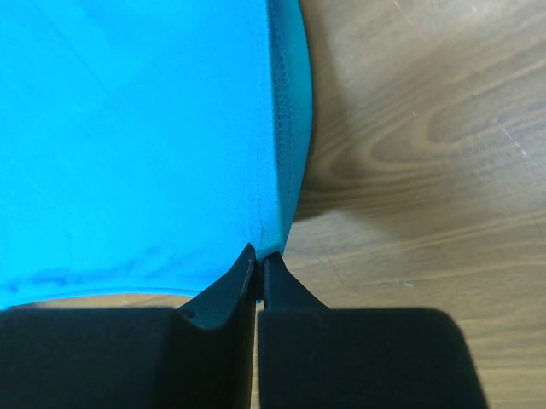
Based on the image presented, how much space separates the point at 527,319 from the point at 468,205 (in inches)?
2.33

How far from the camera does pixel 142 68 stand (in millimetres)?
176

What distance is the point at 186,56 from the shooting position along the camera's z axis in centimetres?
16.3

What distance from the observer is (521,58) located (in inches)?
4.43

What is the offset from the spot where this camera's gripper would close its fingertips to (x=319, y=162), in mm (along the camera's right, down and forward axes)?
(27, -40, 9)

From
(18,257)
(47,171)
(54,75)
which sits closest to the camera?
(54,75)

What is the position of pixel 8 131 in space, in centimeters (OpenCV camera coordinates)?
(-20.2, -5.7, 25.0)

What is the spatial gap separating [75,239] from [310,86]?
0.231 m

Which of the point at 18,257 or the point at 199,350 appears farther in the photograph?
the point at 18,257

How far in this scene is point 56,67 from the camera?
0.668 ft

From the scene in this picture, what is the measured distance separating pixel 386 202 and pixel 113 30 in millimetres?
166

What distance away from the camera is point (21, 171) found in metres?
0.264

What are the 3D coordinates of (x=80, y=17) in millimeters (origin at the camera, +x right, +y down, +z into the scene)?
(-107, -104, 181)

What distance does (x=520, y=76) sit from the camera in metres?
0.114

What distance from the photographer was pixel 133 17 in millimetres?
167

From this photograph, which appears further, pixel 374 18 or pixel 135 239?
pixel 135 239

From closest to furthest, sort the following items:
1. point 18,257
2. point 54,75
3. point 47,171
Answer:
1. point 54,75
2. point 47,171
3. point 18,257

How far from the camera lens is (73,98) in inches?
8.17

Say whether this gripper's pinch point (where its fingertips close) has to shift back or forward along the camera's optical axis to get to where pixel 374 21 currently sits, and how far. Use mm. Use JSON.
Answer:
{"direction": "back", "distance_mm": 22}

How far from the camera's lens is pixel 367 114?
14.1cm

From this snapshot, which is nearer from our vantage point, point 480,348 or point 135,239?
point 480,348

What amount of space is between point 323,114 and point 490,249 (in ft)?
0.300

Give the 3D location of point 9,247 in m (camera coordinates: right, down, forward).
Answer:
(-0.255, 0.040, 0.318)

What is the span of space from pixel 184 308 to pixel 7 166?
28.0 centimetres

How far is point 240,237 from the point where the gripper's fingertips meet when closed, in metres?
0.044

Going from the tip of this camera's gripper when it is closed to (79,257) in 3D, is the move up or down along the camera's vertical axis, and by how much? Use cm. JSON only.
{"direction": "down", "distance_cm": 2.3}

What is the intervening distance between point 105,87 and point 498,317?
0.237 metres
